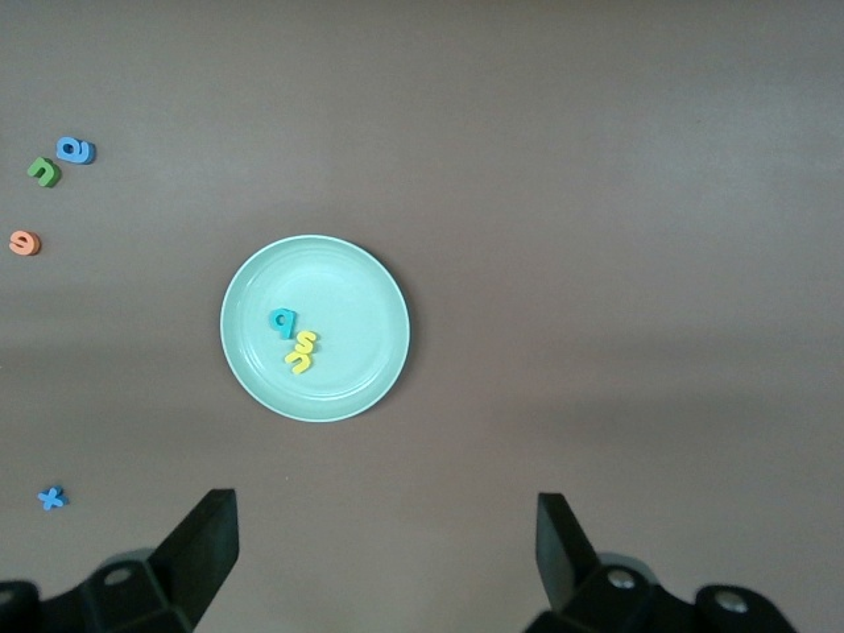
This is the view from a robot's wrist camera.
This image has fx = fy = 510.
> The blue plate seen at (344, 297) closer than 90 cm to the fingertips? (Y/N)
Y.
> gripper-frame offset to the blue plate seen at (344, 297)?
7.1 cm left, 3.8 cm up, 38.9 cm forward.
